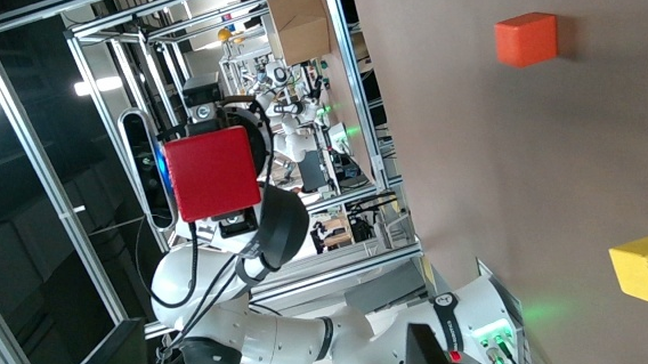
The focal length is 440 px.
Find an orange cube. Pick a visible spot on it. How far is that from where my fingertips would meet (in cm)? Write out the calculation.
Where the fingertips would meet: pixel (279, 331), depth ≈ 16.4 cm
Orange cube: pixel (527, 37), depth ≈ 50.5 cm
Forward = object depth - fingertip depth = 50.5 - 16.4 = 34.1 cm
Right of the fingertips ≈ 26.3 cm
Down from the fingertips ≈ -21.4 cm
Distance = √(forward² + right² + down²) = √(34.1² + 26.3² + (-21.4)²) = 48.1 cm
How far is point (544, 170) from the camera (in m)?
0.62
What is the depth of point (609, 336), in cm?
59.2
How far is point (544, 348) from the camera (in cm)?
81.6
